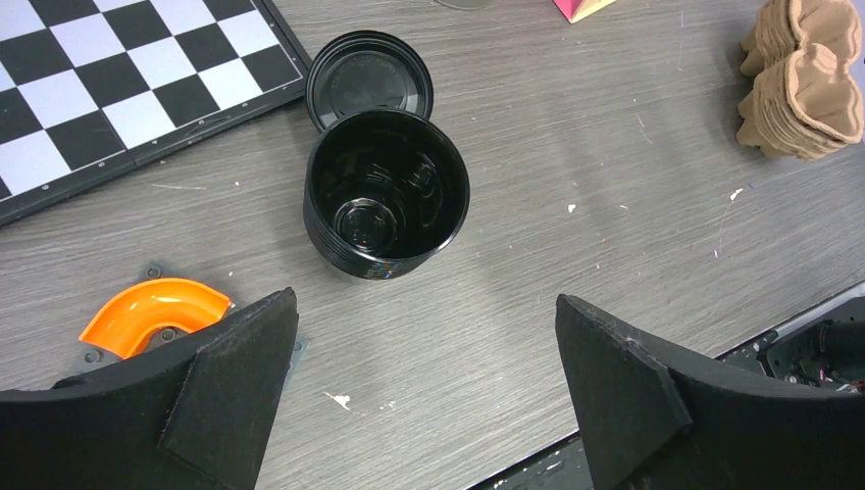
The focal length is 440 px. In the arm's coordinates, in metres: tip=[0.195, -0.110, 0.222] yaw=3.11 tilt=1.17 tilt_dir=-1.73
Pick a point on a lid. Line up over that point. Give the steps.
Lid: pixel (367, 74)
Going straight down, the gripper lands at: (348, 343)
Error right in the picture ≈ -0.005 m (measured in the arm's xy plane; from this camera angle, the point appears right of the landing spot)
Error up in the picture ≈ 0.193 m
Picture right, in the arm's axes = (cos(yaw), sin(yaw)) = (cos(3.11), sin(3.11)) = (-1.000, 0.032)
Picture up, in the arm's axes = (-sin(yaw), cos(yaw)) = (-0.032, -1.000)
Move = error right · picture right + error up · picture up = -0.005 · (-1.000, 0.032) + 0.193 · (-0.032, -1.000) = (-0.001, -0.193) m
New position = tip + move = (0.195, -0.110) + (-0.001, -0.193) = (0.194, -0.303) m
Length of the move = √((-0.001)² + (-0.193)²) = 0.193 m
Lined up before moving (within 0.02 m)? 0.193 ≥ 0.02, so no
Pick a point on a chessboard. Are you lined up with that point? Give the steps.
Chessboard: pixel (134, 76)
Going straight down, the gripper lands at: (348, 343)
Error right in the picture ≈ -0.172 m
Error up in the picture ≈ 0.189 m
Picture right, in the arm's axes = (cos(yaw), sin(yaw)) = (cos(3.11), sin(3.11)) = (-1.000, 0.032)
Picture up, in the arm's axes = (-sin(yaw), cos(yaw)) = (-0.032, -1.000)
Move = error right · picture right + error up · picture up = -0.172 · (-1.000, 0.032) + 0.189 · (-0.032, -1.000) = (0.166, -0.195) m
New position = tip + move = (0.195, -0.110) + (0.166, -0.195) = (0.361, -0.305) m
Length of the move = √(0.166² + (-0.195)²) = 0.256 m
Lined up (within 0.02 m)? 0.256 ≥ 0.02, so no
